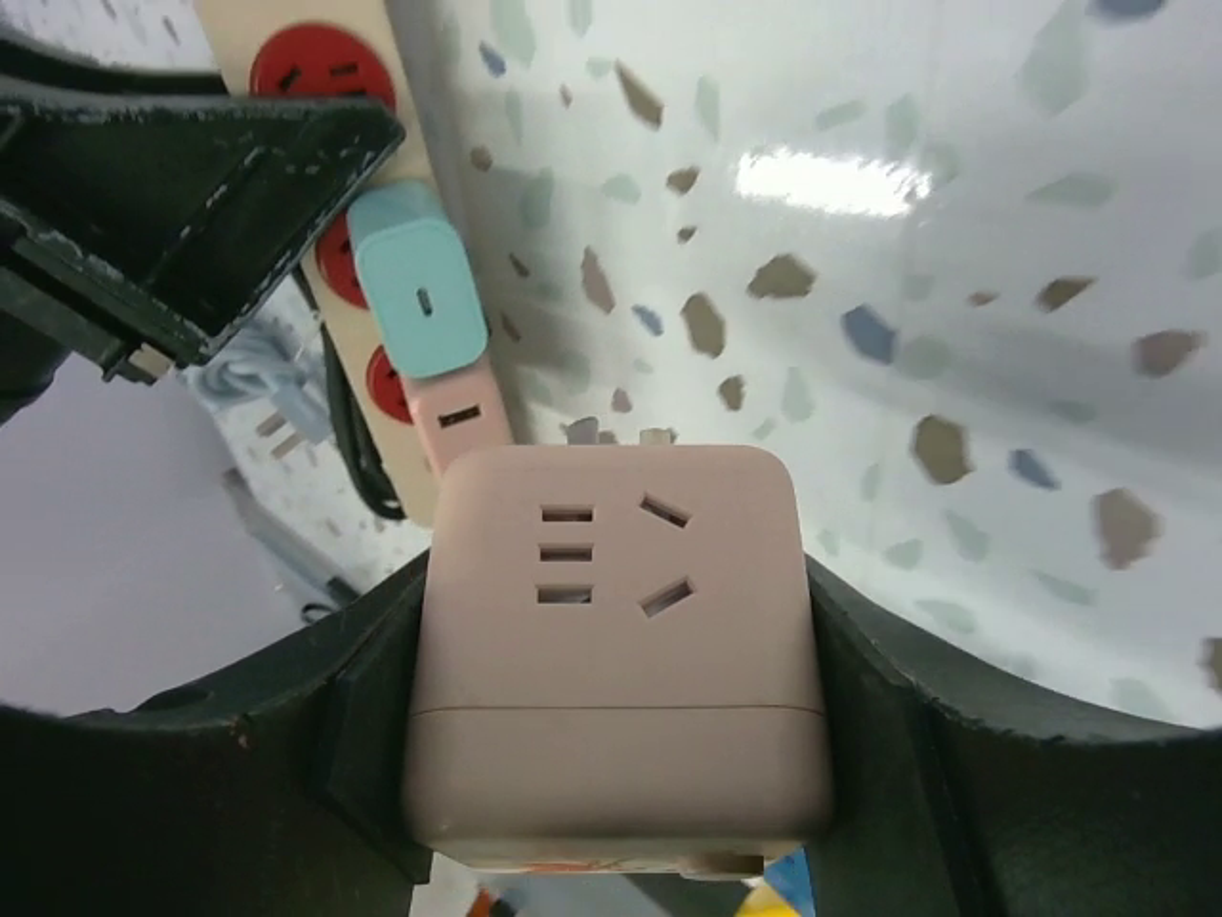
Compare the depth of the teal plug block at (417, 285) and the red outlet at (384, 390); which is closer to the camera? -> The teal plug block
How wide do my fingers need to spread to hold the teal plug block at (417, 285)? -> 1.1 in
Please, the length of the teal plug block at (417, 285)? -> 2.2 in
